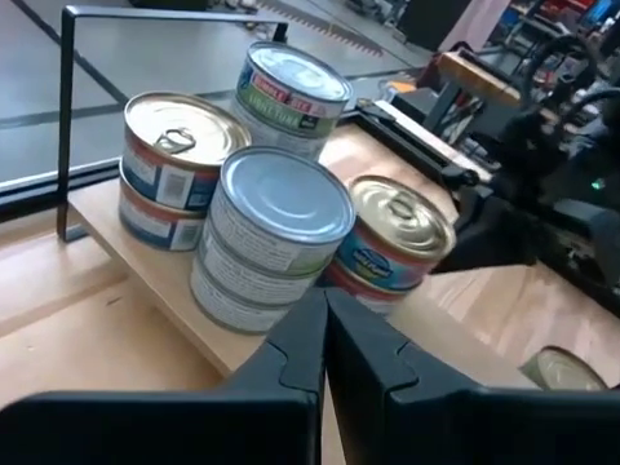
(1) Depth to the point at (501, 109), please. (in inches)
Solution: ~12.6 inches
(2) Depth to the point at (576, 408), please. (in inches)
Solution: ~1.4 inches
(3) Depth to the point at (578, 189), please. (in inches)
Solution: ~12.5 inches
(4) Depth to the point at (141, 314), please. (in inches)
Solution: ~12.2 inches
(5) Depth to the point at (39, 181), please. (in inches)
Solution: ~13.5 inches
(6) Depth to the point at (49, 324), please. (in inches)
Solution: ~10.8 inches
